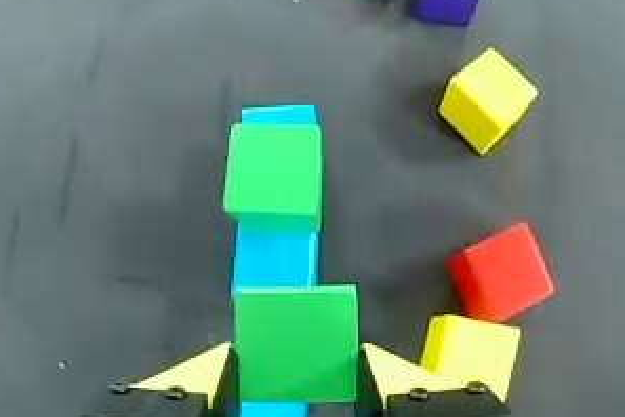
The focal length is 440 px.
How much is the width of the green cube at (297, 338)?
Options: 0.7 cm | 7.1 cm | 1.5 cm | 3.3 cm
3.3 cm
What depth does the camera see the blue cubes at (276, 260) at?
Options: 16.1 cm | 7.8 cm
16.1 cm
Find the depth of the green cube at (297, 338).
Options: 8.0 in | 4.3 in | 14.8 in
4.3 in
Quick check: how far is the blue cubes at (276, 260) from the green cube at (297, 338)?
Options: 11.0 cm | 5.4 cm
5.4 cm
